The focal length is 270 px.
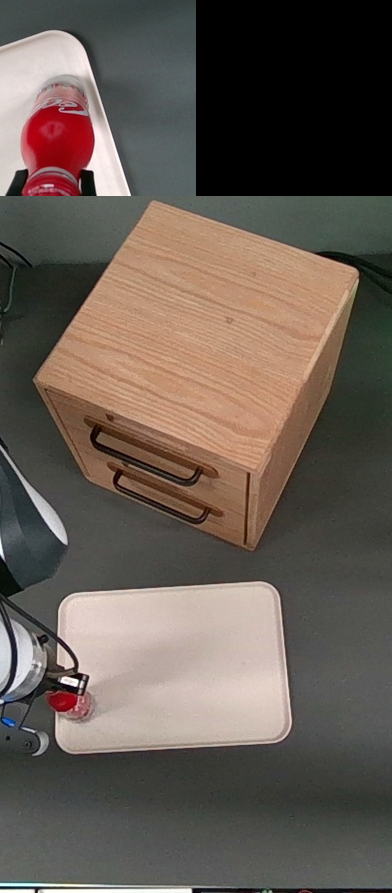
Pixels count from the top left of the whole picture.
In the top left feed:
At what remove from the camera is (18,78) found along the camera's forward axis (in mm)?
272

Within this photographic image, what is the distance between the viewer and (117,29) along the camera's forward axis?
0.894ft

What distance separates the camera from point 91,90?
0.28 m

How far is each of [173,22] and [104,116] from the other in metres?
0.12

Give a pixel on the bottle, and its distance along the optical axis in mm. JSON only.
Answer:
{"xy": [56, 135], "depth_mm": 159}

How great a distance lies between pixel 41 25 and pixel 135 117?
0.14 metres

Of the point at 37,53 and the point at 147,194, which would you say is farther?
the point at 147,194

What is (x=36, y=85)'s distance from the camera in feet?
0.90

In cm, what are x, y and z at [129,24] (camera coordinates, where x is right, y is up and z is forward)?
(3.1, 7.3, 27.2)

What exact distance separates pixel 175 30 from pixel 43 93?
0.15 meters

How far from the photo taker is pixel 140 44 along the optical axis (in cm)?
27.8

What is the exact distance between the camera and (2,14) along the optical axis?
260 mm

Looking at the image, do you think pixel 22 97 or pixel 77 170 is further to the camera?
pixel 22 97

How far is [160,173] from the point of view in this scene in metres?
0.31

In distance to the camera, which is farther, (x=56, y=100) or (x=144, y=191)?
(x=144, y=191)

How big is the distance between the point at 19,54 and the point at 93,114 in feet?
0.32

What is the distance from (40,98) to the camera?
0.21 meters

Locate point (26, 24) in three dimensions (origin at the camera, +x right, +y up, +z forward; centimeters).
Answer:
(-7.2, 7.4, 26.3)
